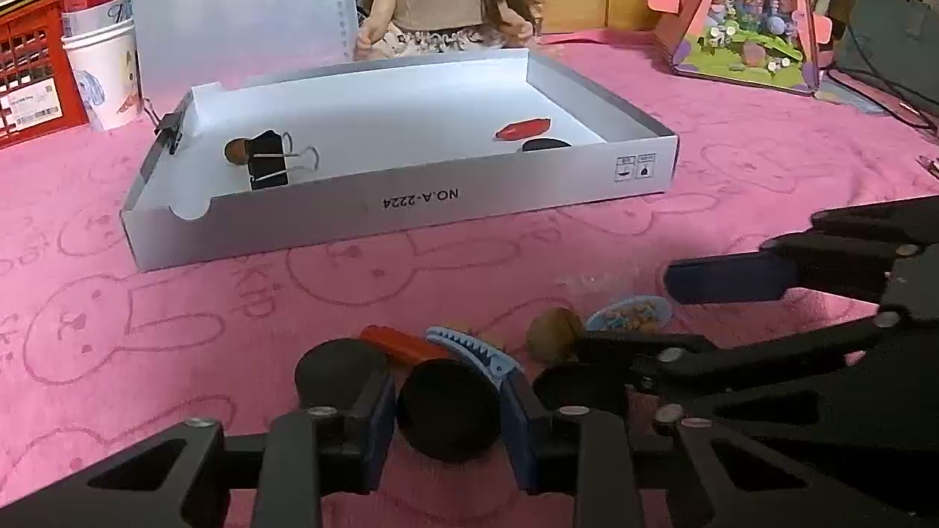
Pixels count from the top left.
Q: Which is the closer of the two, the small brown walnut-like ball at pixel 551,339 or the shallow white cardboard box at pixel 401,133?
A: small brown walnut-like ball
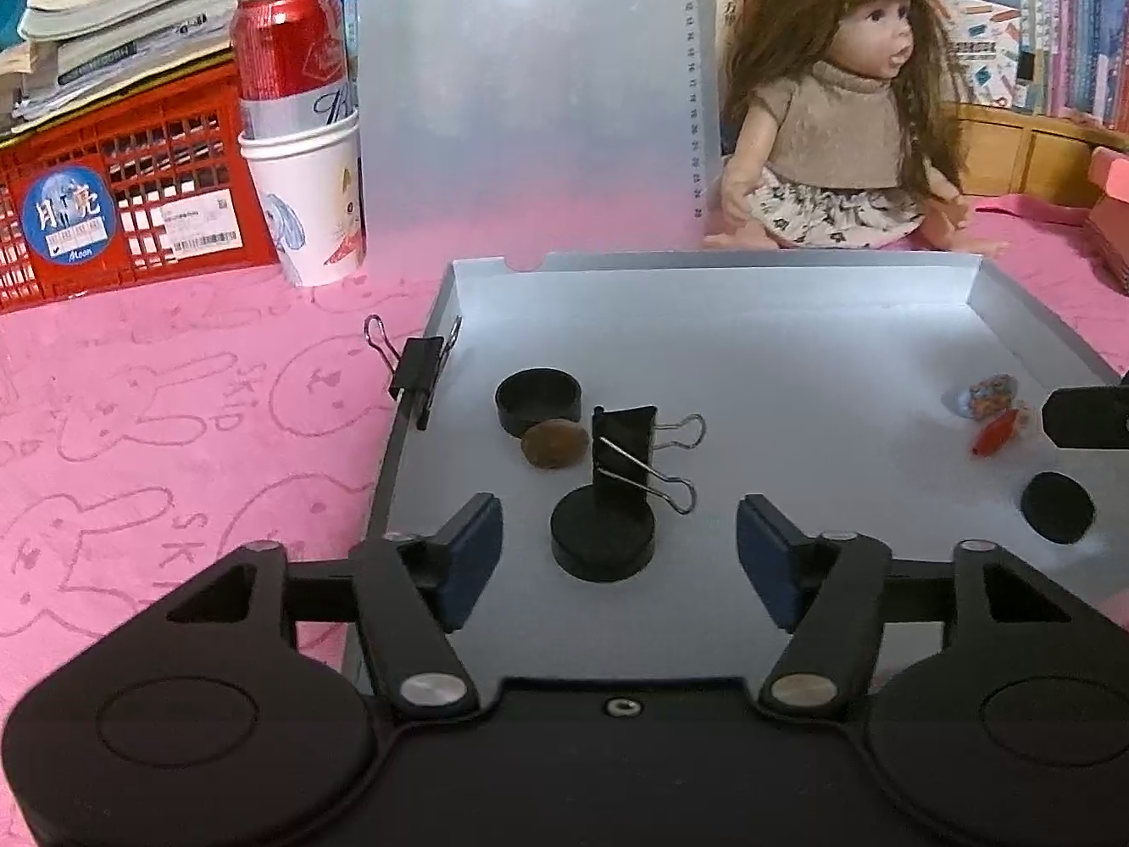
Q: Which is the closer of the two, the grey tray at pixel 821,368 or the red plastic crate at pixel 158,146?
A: grey tray
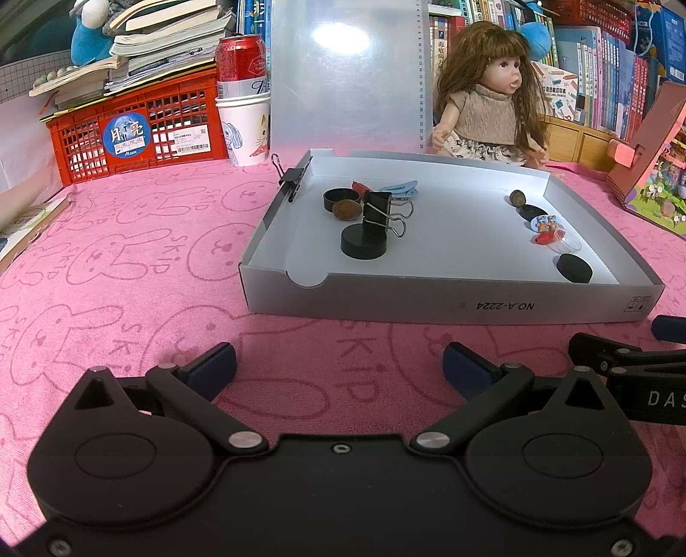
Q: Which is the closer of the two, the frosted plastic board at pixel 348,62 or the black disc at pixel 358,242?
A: black disc
